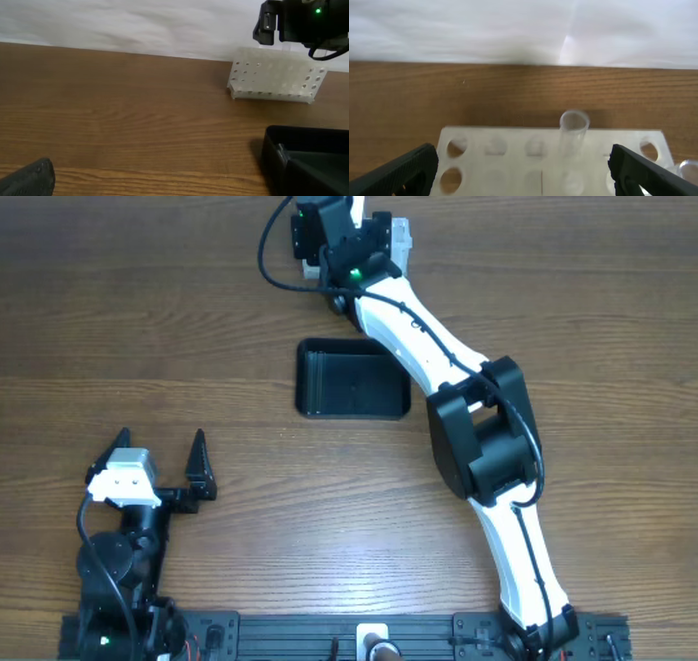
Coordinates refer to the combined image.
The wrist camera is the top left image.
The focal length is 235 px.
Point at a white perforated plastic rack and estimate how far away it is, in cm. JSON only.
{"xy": [276, 79], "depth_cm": 47.0}
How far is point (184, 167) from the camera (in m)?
0.316
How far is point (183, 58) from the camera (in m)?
0.637
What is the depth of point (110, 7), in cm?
57.6
